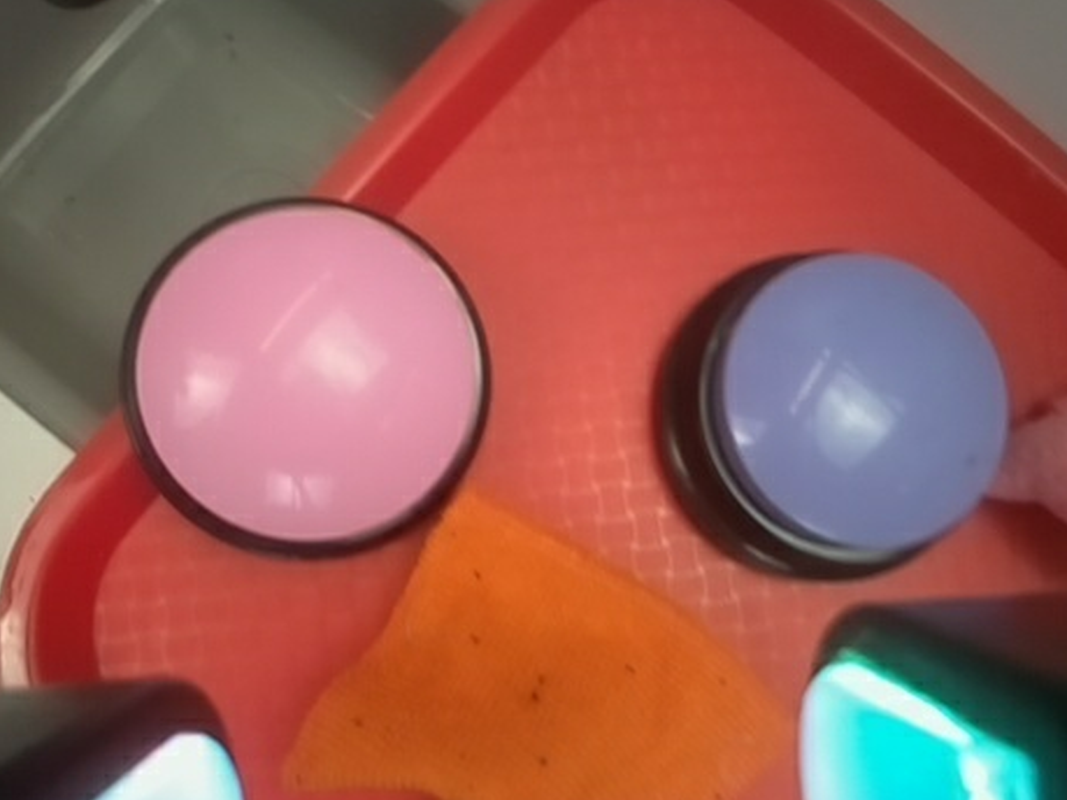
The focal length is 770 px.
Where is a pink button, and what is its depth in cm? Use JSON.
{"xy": [303, 375], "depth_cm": 16.2}
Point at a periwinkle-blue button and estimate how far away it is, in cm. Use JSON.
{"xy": [861, 401], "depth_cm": 17.5}
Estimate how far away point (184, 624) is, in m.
0.193
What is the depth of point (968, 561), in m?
0.207
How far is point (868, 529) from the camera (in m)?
0.175
